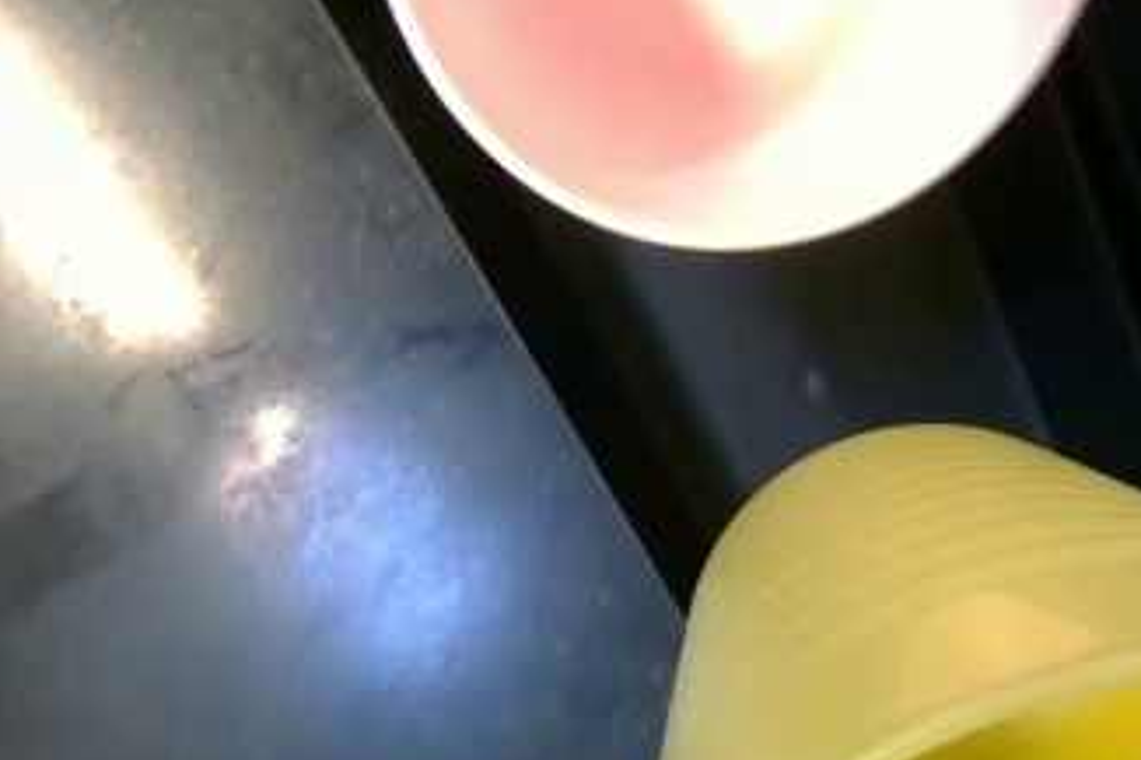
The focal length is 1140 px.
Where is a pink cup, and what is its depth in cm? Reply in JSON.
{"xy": [726, 68], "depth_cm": 19.4}
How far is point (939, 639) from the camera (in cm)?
8.6
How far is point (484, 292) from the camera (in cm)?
21.5
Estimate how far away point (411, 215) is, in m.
0.21
